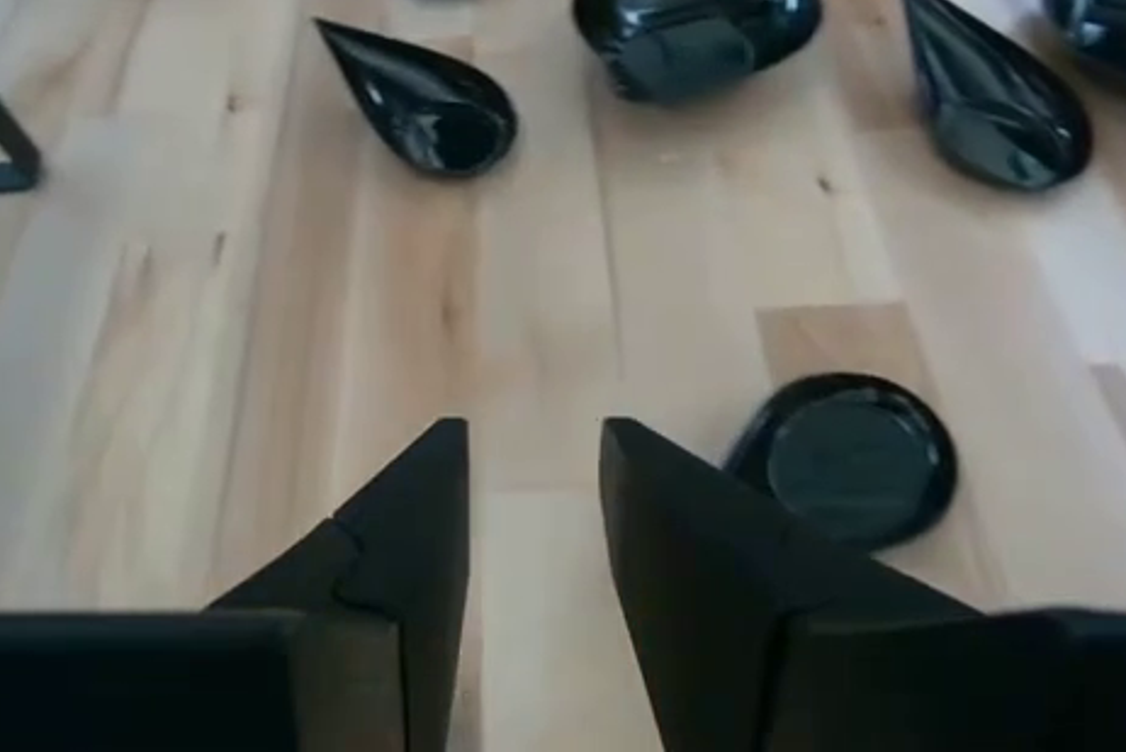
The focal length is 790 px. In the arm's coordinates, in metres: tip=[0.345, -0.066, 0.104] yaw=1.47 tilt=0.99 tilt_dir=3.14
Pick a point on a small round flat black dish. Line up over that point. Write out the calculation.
Small round flat black dish: at (842, 461)
Where the gripper would land: (574, 658)
Gap right in the image: about 0.075 m
Gap up in the image: about 0.045 m
Image right, in the arm's axes = (cos(yaw), sin(yaw)) = (cos(1.47), sin(1.47)) = (0.101, 0.995)
Image up, in the arm's axes = (-sin(yaw), cos(yaw)) = (-0.995, 0.101)
Move = gap right * image right + gap up * image up = 0.075 * (0.101, 0.995) + 0.045 * (-0.995, 0.101) = (-0.037, 0.079) m
Goal = tip + move = (0.345, -0.066) + (-0.037, 0.079) = (0.308, 0.013) m
Distance to move = sqrt((-0.037)^2 + 0.079^2) = 0.087 m
Already lined up (within 0.02 m)? 0.087 >= 0.02, so no
